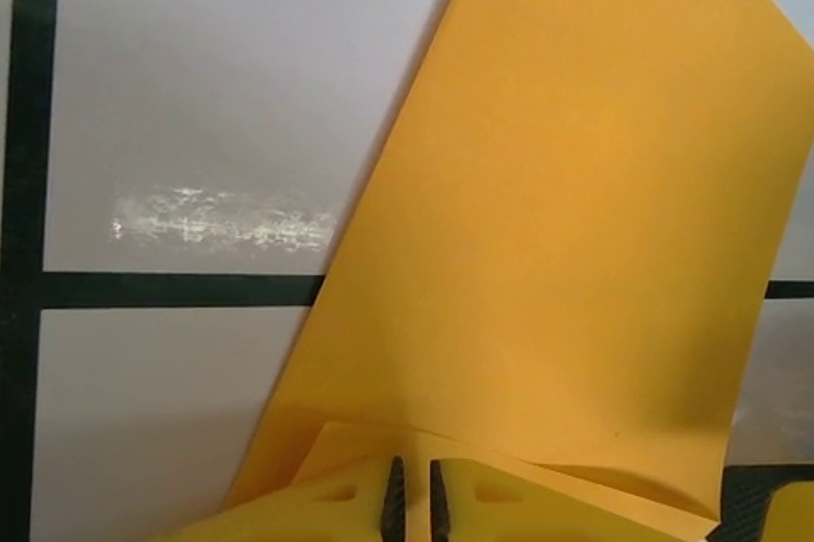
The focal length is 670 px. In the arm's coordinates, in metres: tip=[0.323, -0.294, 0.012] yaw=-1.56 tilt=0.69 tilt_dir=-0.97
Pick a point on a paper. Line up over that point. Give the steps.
Paper: pixel (582, 204)
Going straight down, the gripper lands at: (408, 482)
Offset right in the picture ≈ 0.033 m
Offset up in the picture ≈ 0.039 m
Picture right, in the arm's axes = (cos(yaw), sin(yaw)) = (cos(-1.56), sin(-1.56)) = (0.011, -1.000)
Picture up, in the arm's axes = (-sin(yaw), cos(yaw)) = (1.000, 0.011)
Move = offset right × picture right + offset up × picture up = 0.033 × (0.011, -1.000) + 0.039 × (1.000, 0.011) = (0.039, -0.033) m
Goal = tip + move = (0.323, -0.294) + (0.039, -0.033) = (0.362, -0.327) m
Distance to move = √(0.039² + (-0.033)²) = 0.051 m
Lined up to begin with (within 0.02 m)? 0.051 ≥ 0.02, so no
